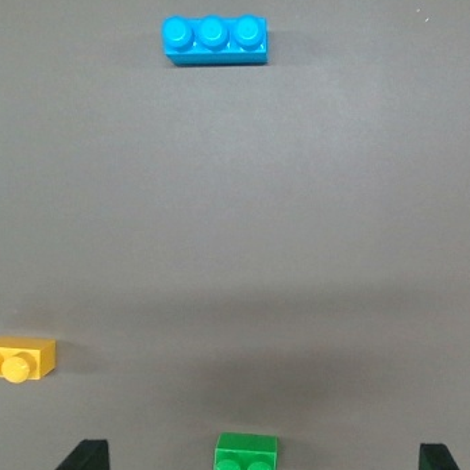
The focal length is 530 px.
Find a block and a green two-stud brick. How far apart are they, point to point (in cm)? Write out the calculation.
Block: at (212, 39), depth ≈ 46.2 cm
Green two-stud brick: at (243, 455), depth ≈ 53.1 cm
Difference in the image plane ≈ 39.5 cm
Depth difference = 53.1 − 46.2 = 6.9 cm
Distance = √(difference in the image plane² + depth difference²) = √(39.5² + 6.9²) = 40.1 cm
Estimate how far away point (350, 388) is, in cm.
56.4
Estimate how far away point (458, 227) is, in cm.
54.5
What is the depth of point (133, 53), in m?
0.51
